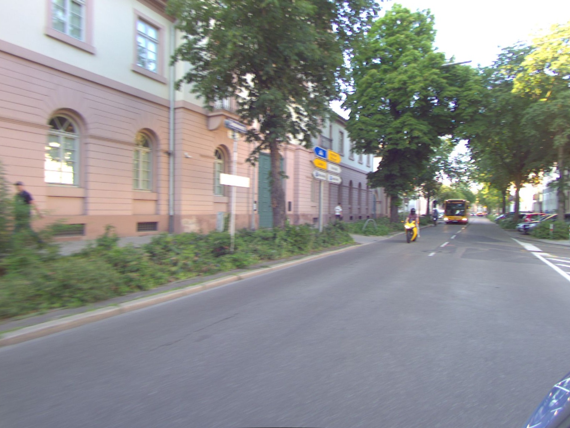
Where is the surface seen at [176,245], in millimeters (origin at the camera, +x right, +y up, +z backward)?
(-2744, -763, -8905)

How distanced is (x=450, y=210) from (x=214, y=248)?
41852 mm

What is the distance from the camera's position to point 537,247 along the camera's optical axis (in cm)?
1551

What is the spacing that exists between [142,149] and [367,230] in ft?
45.6

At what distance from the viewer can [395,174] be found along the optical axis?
26.4 meters

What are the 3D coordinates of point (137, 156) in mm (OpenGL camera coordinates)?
(-5934, 2237, -14141)

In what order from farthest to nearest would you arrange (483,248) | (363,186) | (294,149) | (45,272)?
1. (363,186)
2. (294,149)
3. (483,248)
4. (45,272)

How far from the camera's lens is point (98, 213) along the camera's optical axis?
40.1 feet

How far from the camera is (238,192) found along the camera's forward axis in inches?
721

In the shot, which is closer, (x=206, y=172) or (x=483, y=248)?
(x=483, y=248)

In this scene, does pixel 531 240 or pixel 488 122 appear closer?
pixel 531 240

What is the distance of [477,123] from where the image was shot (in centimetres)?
2242

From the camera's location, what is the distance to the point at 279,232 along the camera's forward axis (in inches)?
465

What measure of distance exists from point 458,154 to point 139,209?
41.6 metres

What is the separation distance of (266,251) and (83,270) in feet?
17.0

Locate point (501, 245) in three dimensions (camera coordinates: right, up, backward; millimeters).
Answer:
(9528, -1348, -15699)

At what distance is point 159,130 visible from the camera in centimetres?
1449

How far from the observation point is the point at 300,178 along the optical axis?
24.5 m

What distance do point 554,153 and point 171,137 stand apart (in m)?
22.0

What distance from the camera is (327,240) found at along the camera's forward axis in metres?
14.9

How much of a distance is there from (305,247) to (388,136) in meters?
17.8

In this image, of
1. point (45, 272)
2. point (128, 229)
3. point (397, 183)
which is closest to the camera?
point (45, 272)

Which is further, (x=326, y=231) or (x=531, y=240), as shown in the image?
(x=531, y=240)
